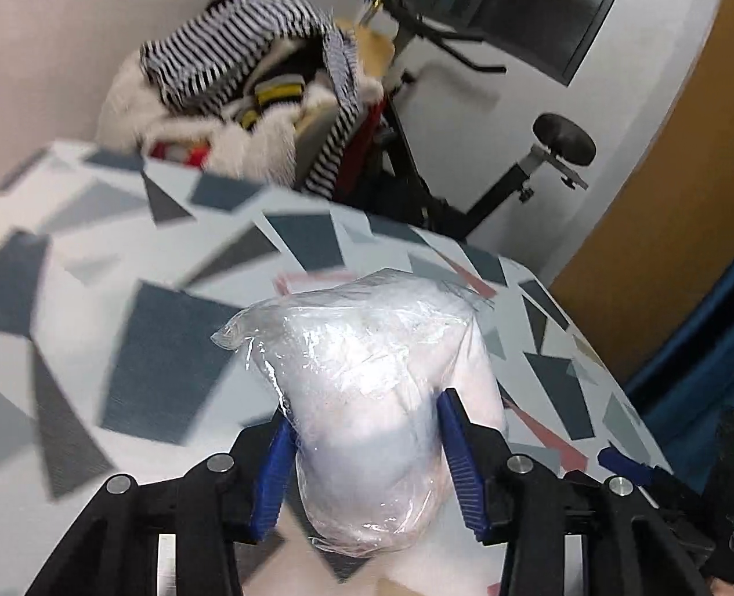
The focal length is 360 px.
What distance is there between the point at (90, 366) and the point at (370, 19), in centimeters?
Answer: 161.0 cm or so.
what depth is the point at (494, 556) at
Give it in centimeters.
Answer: Maybe 21.0 cm.
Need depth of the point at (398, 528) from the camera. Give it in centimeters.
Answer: I'd say 11.1 cm.
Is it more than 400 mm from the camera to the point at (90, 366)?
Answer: no
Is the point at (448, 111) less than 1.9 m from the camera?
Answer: yes
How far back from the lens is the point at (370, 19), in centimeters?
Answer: I'd say 119.2 cm.
